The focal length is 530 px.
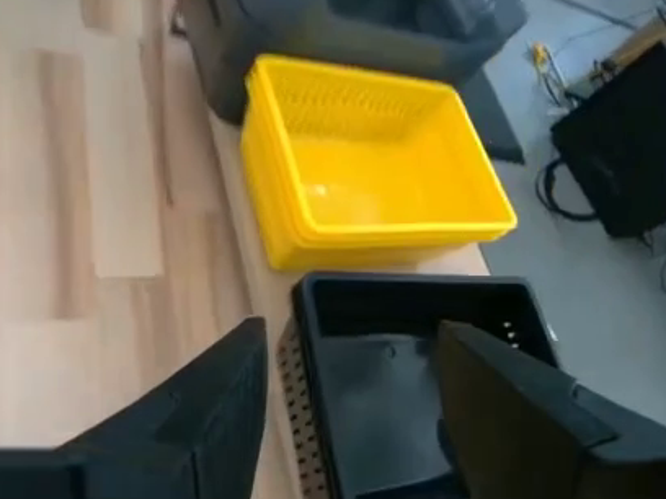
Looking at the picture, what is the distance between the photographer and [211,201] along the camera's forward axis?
372 millimetres

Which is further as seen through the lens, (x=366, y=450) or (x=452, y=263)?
(x=452, y=263)

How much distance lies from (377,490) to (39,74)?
34.4 centimetres

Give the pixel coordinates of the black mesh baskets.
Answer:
(418, 390)

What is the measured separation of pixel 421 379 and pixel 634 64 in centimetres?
215.6

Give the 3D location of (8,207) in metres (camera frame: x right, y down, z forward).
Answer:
(-0.189, -0.024, 0.298)

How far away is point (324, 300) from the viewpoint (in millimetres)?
296

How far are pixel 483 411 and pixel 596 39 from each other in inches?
137.98

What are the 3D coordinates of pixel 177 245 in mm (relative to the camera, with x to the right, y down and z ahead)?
(-102, -3, 343)

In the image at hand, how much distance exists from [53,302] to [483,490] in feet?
0.88

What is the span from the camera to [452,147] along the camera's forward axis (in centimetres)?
38.2

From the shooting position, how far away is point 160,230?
0.34 metres

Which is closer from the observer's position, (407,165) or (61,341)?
(61,341)

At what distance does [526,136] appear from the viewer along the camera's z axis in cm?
215.1

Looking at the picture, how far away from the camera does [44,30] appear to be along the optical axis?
368mm

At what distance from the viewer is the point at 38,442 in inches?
9.95

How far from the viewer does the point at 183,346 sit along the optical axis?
314 millimetres
